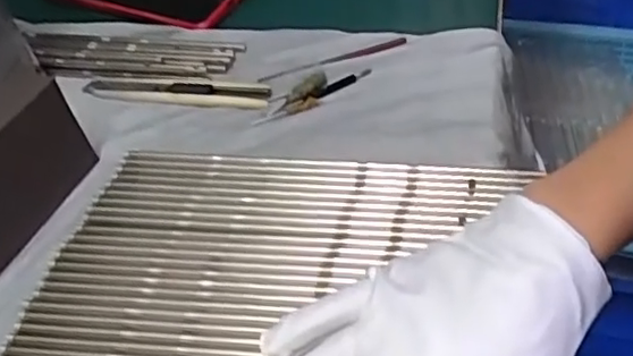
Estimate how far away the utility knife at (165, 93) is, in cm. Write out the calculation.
Edge pixels: (84, 87), (270, 96)
Actual size parallel to the image plane ≈ 12.6 cm
Size in pixels = √((270 − 84)² + (96 − 87)²) = 186 px
Focal length ≈ 690 px
Distance = focal length × actual size ÷ size in pixels = 690 × 12.6 ÷ 186 = 46.7 cm
